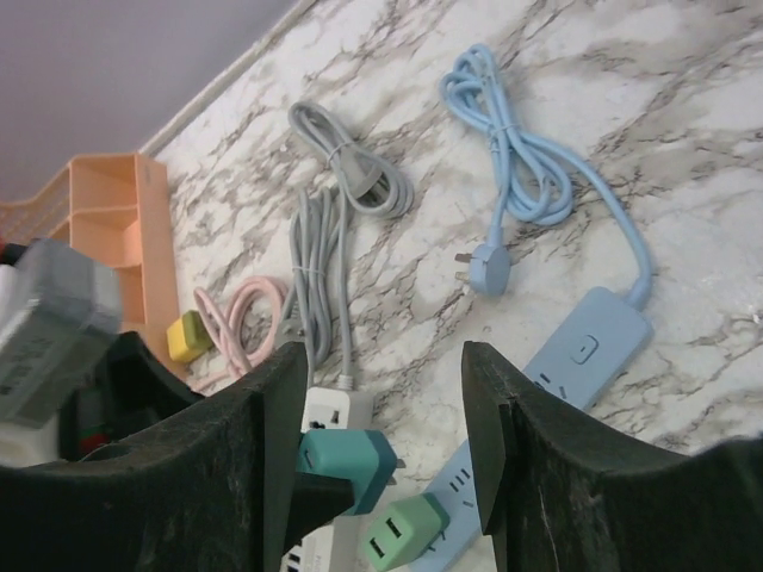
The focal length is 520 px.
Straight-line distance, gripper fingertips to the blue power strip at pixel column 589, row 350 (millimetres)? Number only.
204
